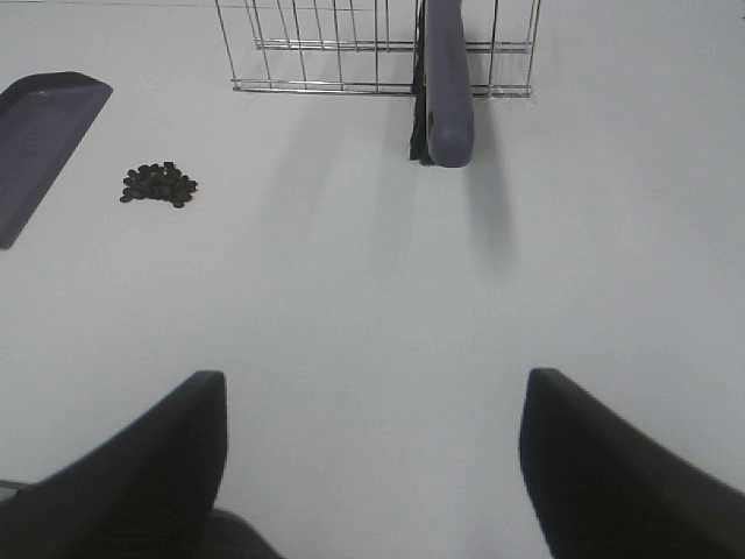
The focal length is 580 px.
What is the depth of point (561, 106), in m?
0.56
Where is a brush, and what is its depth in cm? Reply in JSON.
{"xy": [447, 86], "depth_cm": 34.8}
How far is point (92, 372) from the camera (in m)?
0.40
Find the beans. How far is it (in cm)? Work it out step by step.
Position in the image: (160, 184)
Edge pixels: (124, 180), (197, 187)
Size in pixels = sqrt((197 - 124)^2 + (187 - 180)^2) = 73 px
Physical size: about 6.7 cm
Depth = focal length * physical size / size in pixels = 580 * 6.7 / 73 = 53.2 cm
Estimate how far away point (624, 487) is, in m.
0.08
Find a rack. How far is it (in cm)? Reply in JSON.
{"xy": [326, 52], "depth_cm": 63.5}
